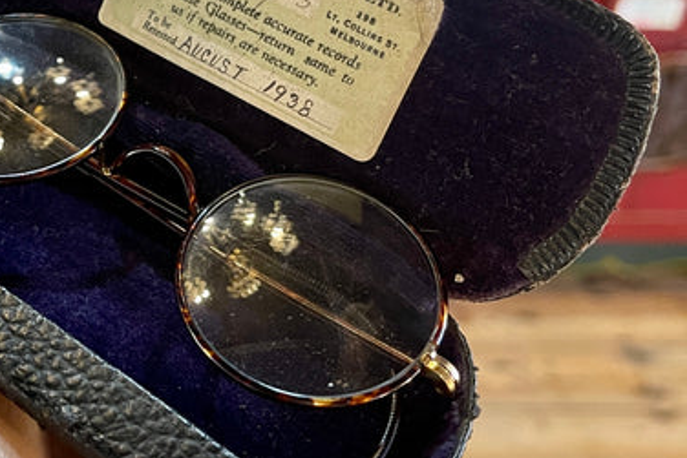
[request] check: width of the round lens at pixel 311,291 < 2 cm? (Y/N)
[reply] N
